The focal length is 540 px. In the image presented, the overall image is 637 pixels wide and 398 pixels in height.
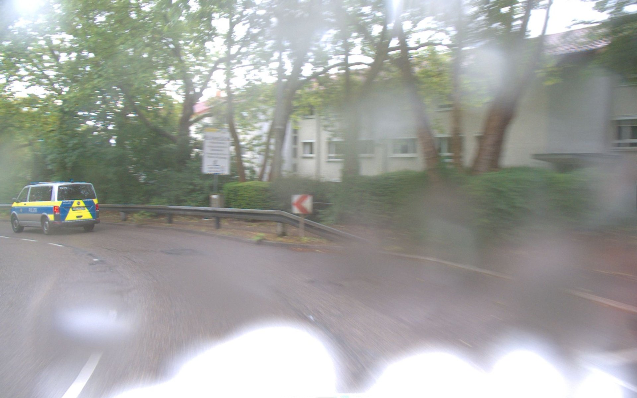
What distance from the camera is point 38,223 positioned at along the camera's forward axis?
21.5 metres

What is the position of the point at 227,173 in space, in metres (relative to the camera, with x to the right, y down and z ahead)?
(-4.38, -0.96, 24.27)

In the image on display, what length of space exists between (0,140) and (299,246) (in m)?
28.7

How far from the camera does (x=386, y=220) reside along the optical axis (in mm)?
16447

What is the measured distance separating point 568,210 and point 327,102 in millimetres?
19157

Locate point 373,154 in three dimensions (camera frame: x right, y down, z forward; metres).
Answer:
(3.13, -2.47, 33.44)

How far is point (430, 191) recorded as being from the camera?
1476cm

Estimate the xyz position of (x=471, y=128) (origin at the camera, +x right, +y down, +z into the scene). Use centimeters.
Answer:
(769, -334, 2782)

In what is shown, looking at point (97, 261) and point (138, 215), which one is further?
point (138, 215)

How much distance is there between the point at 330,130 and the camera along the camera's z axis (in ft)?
98.9

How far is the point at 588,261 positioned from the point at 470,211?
8.43 feet

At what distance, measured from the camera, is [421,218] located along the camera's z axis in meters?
15.0

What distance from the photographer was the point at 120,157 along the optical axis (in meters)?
27.9

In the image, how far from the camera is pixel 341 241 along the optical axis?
45.2 ft

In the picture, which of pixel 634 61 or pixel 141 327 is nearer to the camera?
pixel 141 327

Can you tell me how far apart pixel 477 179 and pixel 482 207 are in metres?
0.74

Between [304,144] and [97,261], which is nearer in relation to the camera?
[97,261]

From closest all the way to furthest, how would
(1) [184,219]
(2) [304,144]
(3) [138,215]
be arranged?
(3) [138,215] < (1) [184,219] < (2) [304,144]

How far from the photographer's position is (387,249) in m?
12.3

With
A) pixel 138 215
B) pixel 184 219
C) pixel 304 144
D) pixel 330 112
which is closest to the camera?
pixel 138 215

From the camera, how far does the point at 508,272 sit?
9.13 m

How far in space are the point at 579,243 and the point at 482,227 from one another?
2170mm

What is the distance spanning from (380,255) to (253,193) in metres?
9.94
